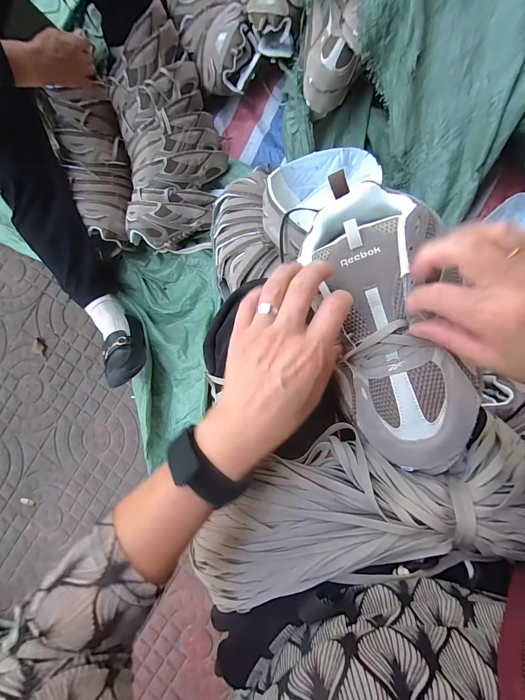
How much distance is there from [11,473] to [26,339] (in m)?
0.38

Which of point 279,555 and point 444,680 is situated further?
point 279,555

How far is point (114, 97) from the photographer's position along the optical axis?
0.73 m

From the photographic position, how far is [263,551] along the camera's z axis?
0.920 feet

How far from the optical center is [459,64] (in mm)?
574

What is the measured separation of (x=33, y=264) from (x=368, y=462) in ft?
3.45

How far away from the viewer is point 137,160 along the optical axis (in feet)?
2.39

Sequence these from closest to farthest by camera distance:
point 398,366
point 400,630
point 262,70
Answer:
point 400,630
point 398,366
point 262,70

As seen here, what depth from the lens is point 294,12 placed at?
665 millimetres

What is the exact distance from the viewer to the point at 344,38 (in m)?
0.60

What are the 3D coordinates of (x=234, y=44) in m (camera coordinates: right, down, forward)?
(-0.064, -0.698, 0.715)

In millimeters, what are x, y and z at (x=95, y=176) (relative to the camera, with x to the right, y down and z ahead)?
(-395, -410, 740)

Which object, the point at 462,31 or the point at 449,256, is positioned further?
the point at 462,31

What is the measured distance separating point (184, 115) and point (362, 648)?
929 mm

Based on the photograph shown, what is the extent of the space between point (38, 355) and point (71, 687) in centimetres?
90.2

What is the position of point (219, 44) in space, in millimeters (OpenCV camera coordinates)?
(-98, -699, 715)

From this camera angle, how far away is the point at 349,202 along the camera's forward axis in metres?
0.30

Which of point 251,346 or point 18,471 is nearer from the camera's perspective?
point 251,346

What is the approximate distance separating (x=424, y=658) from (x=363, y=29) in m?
0.84

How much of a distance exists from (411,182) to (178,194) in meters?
0.52

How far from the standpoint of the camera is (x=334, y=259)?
0.923 feet

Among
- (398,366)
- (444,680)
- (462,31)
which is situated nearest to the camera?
(444,680)

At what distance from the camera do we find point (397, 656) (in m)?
0.16
